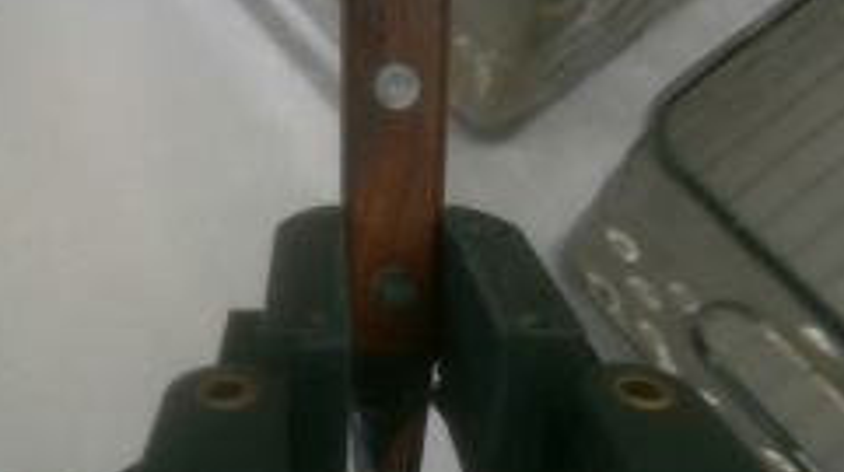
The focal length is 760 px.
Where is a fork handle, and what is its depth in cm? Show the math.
Location: (397, 8)
Opposite edges: (344, 80), (446, 80)
Size in the image = 446 - 344 = 102 px
Real size ≈ 1.1 cm
Distance from the camera = focal length × real size / size in the image = 760 × 1.1 / 102 = 8.2 cm
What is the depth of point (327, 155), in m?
0.216
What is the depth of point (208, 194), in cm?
21.5
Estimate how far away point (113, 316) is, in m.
0.205
